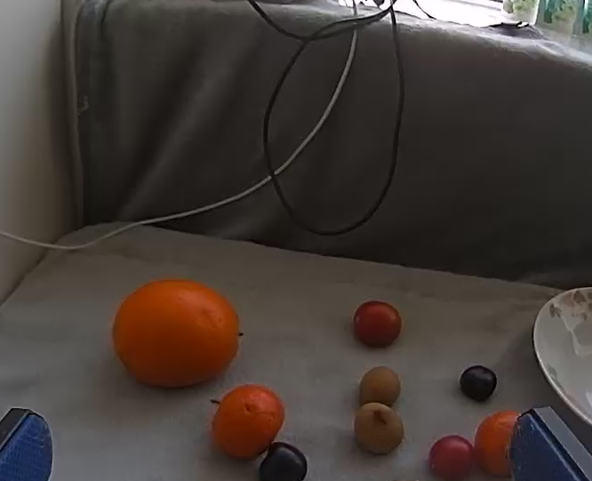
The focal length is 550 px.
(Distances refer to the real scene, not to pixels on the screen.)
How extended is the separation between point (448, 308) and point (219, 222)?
0.208m

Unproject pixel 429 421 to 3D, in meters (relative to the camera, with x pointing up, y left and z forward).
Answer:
(-0.109, -0.081, 0.310)

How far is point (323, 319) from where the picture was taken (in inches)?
15.14

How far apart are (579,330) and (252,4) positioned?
0.344m

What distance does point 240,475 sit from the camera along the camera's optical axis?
0.875 ft

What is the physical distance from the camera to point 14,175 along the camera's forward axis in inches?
14.43

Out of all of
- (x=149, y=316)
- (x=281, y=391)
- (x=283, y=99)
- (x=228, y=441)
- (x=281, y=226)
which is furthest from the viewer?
(x=281, y=226)

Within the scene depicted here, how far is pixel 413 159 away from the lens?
429 millimetres

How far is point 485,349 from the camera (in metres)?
0.368

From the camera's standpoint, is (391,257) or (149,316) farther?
(391,257)

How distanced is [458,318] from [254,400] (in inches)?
7.58

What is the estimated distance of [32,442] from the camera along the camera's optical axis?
0.309 ft

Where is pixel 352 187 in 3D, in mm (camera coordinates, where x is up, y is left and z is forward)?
(44, -47, 447)

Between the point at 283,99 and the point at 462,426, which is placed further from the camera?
the point at 283,99

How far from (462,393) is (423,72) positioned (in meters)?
0.234

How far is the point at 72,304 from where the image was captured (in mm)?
366

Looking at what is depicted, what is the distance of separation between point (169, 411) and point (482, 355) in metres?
0.216

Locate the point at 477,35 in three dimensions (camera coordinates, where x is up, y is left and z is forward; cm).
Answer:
(16.0, -14.2, 38.7)

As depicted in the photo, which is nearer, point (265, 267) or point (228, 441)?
point (228, 441)

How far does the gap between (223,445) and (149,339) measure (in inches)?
2.86

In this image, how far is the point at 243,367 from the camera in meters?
0.336

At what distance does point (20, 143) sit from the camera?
1.215 feet

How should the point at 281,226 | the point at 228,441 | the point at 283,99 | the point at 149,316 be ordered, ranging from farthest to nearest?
the point at 281,226, the point at 283,99, the point at 149,316, the point at 228,441
